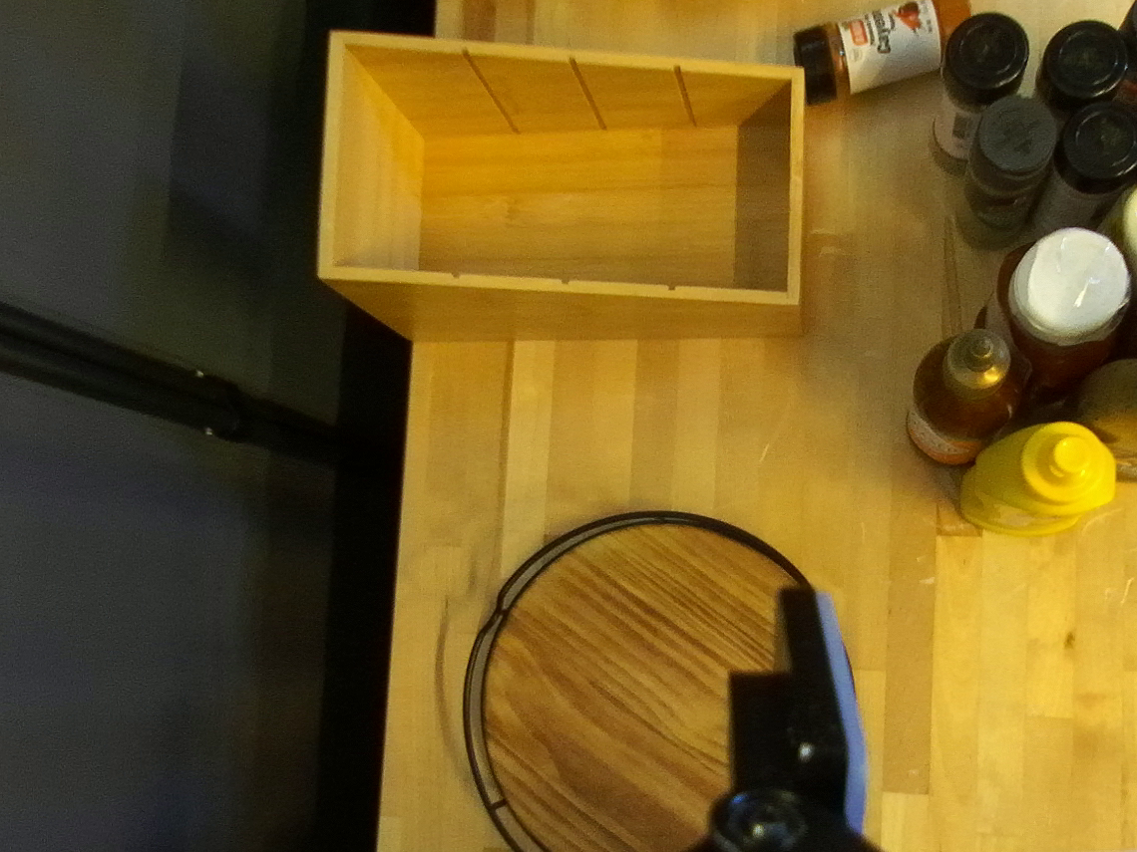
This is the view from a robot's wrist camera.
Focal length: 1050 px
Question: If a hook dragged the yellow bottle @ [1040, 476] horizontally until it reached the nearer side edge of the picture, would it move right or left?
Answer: right

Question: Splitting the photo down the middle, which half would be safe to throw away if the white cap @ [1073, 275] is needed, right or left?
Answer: left

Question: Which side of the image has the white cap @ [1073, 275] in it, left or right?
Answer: right

